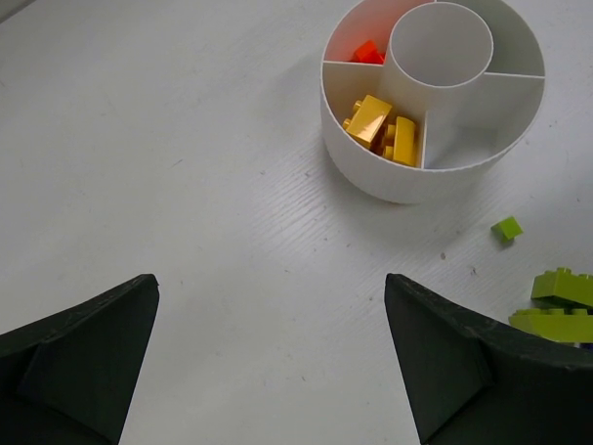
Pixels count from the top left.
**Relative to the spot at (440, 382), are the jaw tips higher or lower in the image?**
Higher

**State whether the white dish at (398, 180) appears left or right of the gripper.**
Right

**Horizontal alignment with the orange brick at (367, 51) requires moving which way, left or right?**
Right

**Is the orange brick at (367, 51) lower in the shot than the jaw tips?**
No

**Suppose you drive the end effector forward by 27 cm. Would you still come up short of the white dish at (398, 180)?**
No

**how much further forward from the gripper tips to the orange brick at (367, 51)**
Approximately 23.9 cm

